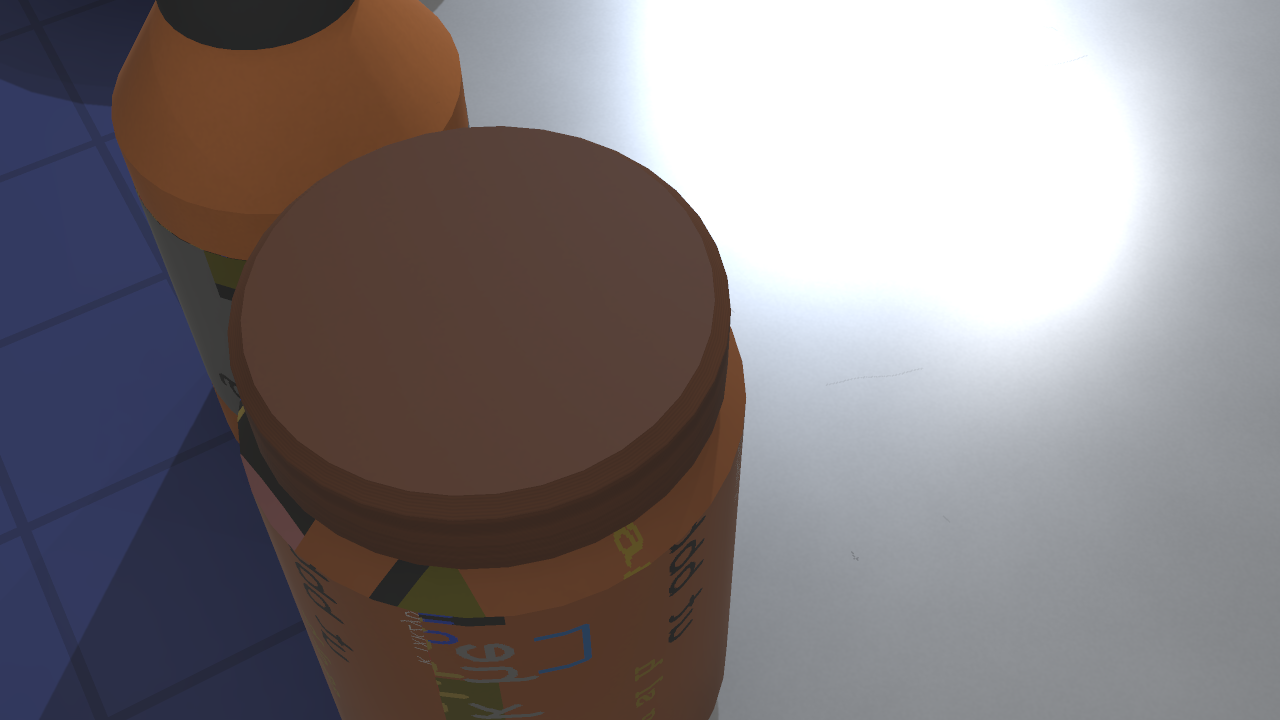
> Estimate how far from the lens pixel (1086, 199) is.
0.331 m
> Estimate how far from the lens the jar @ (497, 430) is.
0.177 m
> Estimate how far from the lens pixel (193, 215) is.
0.231 m
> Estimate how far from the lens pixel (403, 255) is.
0.193 m
